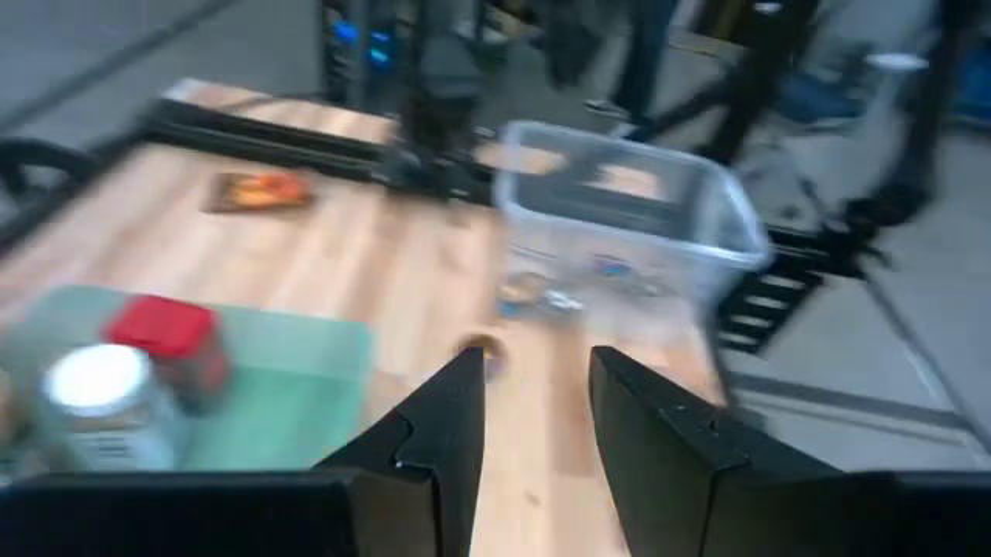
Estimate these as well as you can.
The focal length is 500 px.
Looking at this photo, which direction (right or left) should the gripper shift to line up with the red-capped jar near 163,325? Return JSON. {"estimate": "left"}
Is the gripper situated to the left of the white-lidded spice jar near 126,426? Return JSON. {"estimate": false}
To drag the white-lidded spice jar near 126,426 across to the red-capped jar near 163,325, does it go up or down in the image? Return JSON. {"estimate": "up"}
